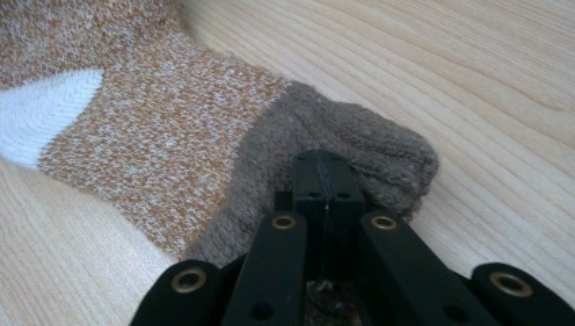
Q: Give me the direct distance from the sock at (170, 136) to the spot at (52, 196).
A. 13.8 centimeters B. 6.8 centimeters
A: B
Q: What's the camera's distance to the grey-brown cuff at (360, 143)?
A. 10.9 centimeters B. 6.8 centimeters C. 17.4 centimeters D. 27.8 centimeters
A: A
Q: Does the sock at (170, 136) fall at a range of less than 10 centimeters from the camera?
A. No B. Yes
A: A
